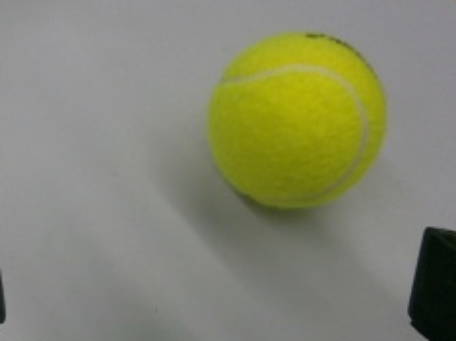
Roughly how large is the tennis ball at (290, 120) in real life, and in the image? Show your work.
Actual span ≈ 6.1 cm
Edge pixels: (208, 120), (385, 120)
Span in pixels = 385 - 208 = 177 px
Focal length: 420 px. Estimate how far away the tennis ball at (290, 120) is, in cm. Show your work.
Depth = focal length × actual span / span in pixels = 420 × 6.1 / 177 = 14.5 cm
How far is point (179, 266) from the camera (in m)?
0.170
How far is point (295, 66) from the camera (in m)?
0.136
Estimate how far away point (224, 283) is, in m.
0.168
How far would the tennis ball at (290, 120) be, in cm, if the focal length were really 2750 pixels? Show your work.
Depth = focal length × actual span / span in pixels = 2750 × 6.1 / 177 = 94.8 cm
